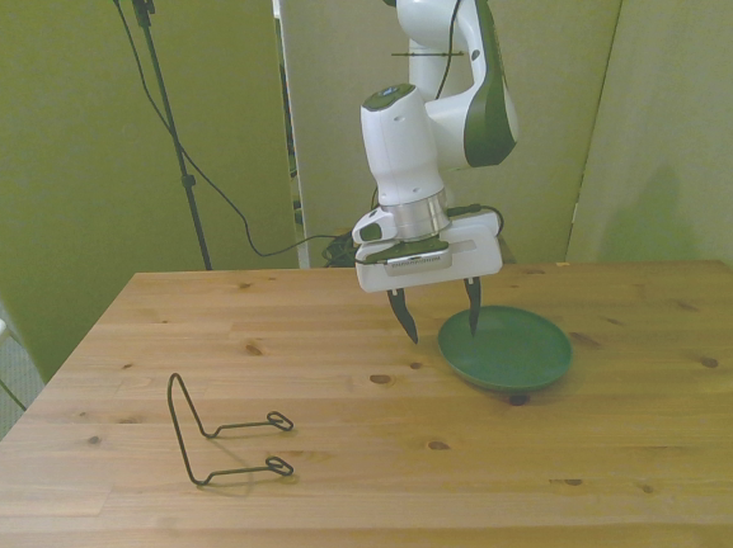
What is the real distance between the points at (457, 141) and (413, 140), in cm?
8.0
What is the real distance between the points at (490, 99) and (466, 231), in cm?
16.2
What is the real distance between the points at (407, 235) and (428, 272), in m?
0.071
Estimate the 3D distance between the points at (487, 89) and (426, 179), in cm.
13.8
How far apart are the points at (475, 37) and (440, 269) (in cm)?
31.1
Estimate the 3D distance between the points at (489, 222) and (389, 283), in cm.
15.9
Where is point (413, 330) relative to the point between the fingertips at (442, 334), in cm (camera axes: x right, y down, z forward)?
-4.4, -0.6, -0.2
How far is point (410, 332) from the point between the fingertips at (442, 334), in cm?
4.7
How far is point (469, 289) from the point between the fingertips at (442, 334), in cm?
9.0
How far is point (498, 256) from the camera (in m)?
0.647
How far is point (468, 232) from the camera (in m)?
0.641
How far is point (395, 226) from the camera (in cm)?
63.6
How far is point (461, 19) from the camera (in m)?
0.676
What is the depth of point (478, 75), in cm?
64.6
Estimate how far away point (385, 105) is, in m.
0.577
